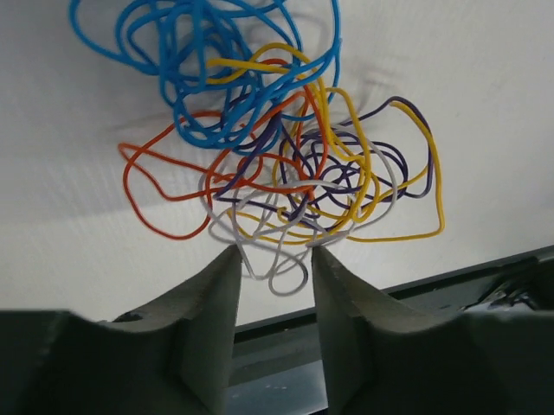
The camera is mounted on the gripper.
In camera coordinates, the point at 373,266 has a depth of 304 mm.
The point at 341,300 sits 87 mm from the camera.
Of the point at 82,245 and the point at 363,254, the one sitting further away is the point at 363,254.
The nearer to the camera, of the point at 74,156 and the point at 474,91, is the point at 74,156.
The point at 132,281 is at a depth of 210 mm.
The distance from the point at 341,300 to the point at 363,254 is 201 mm.
